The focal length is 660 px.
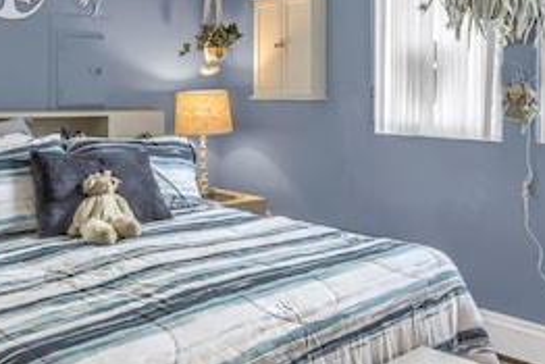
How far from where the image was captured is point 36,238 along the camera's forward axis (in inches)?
107

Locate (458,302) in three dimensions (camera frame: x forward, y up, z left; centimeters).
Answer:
(237, -42, -66)

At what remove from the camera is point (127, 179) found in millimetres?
2953

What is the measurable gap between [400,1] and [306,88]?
0.79 metres

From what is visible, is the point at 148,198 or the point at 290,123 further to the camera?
the point at 290,123

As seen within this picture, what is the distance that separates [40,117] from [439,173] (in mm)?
2237

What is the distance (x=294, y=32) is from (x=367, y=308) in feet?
7.62

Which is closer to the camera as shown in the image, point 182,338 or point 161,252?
point 182,338

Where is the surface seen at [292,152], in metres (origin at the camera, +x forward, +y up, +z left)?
(4.29, 0.20, -0.13)

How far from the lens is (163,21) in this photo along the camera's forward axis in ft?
14.3

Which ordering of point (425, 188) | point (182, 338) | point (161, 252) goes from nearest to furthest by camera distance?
1. point (182, 338)
2. point (161, 252)
3. point (425, 188)

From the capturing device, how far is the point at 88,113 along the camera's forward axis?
3.90 meters

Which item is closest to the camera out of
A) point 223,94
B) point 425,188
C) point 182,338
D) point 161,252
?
point 182,338

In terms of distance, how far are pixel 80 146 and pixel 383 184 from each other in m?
1.66

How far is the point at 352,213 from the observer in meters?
3.96

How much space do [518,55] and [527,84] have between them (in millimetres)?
149

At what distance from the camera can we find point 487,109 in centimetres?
318

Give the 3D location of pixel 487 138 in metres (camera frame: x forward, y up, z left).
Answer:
(3.22, 0.22, -1.07)

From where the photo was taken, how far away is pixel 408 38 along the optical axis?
3517 millimetres

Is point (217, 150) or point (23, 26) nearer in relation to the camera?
point (23, 26)

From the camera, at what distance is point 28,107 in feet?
12.7

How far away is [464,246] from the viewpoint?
339cm

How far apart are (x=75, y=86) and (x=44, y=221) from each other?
153 cm
